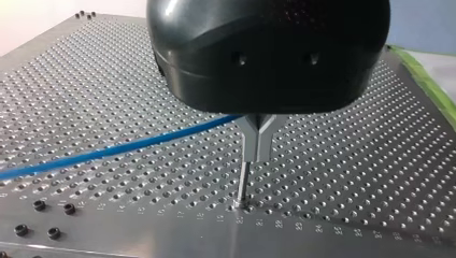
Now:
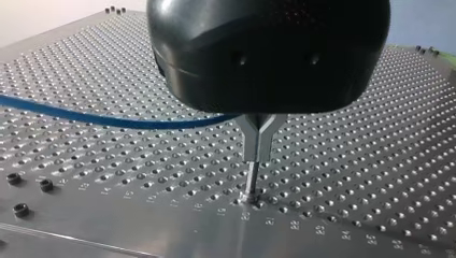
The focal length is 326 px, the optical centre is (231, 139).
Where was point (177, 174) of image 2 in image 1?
[179, 188]
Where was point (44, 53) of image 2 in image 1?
[28, 71]
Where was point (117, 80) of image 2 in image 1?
[106, 96]
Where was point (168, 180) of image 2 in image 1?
[171, 193]
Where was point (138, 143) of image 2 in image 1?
[139, 161]
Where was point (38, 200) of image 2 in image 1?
[65, 223]
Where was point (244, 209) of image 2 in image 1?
[238, 214]
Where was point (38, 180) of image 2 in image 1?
[60, 204]
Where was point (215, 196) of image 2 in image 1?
[213, 204]
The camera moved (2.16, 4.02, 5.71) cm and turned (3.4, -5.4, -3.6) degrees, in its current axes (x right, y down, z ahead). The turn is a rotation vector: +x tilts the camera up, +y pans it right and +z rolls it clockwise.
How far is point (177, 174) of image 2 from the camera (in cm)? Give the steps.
Same point in image 1: (179, 188)
Lens distortion: small
Corrected for the turn = (179, 188) rotated by (-3.4, 5.4, 3.6) degrees = (206, 205)
Disparity in y = 205 - 174 = 31 px
Pixels from centre = 205 - 139 = 66 px
Depth = (focal length * move down - pixels from centre * move ahead) / disparity = (326 * 4.02 - 66 * 5.71) / 31 = (1310.52 - 376.86) / 31 = 933.66 / 31 = 30.1 cm
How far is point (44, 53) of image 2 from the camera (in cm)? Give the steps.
Same point in image 1: (28, 71)
Lens distortion: small
Corrected for the turn = (28, 71) rotated by (-3.4, 5.4, 3.6) degrees = (74, 83)
Disparity in x = 74 - 44 = 30 px
Pixels from centre = 74 - 231 = -157 px
Depth = (focal length * move right - pixels from centre * move ahead) / disparity = (326 * 2.16 - (-157) * 5.71) / 30 = (704.16 - (-896.47)) / 30 = 1600.63 / 30 = 53.4 cm
